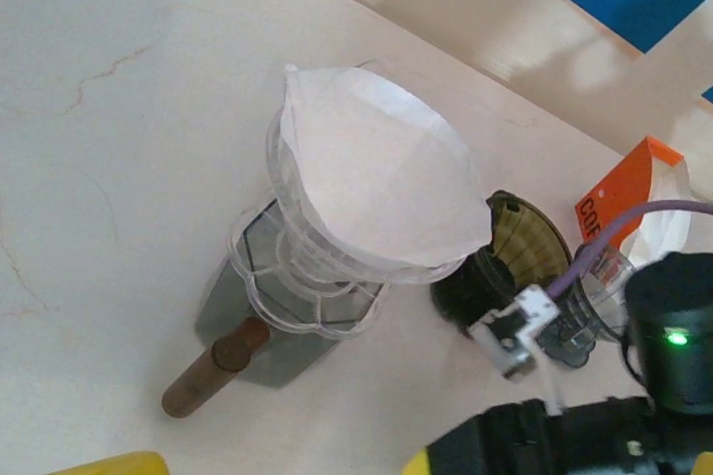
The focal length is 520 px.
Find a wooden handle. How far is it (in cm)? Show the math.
Location: (226, 358)
Opposite edges: (202, 353), (228, 381)
Apparent span = sqrt((228 - 202)^2 + (381 - 353)^2) = 38 px
Physical span ≈ 1.8 cm
Distance = focal length * physical span / apparent span = 520 * 1.8 / 38 = 24.6 cm
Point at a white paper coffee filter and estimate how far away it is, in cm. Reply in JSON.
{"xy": [390, 184], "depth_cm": 21.8}
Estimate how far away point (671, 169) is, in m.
0.563
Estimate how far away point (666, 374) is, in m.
0.238
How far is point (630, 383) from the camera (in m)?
0.555
